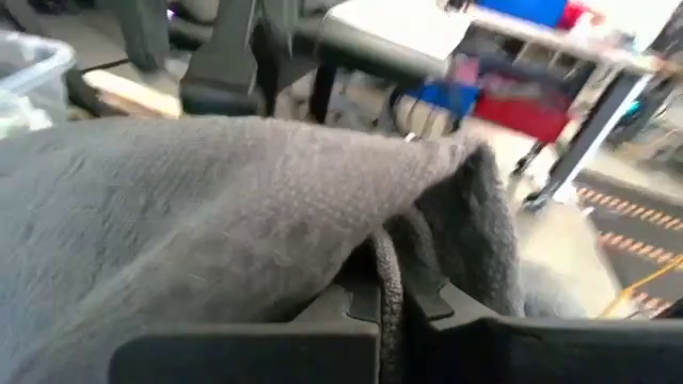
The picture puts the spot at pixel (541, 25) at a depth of 1.76 m.
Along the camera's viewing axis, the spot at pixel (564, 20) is 1.77 m out.
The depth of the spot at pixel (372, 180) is 0.08 m.
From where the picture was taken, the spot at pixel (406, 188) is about 0.09 m away.
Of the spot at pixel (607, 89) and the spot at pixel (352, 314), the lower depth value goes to the spot at pixel (352, 314).
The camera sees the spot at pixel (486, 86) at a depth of 2.10 m.
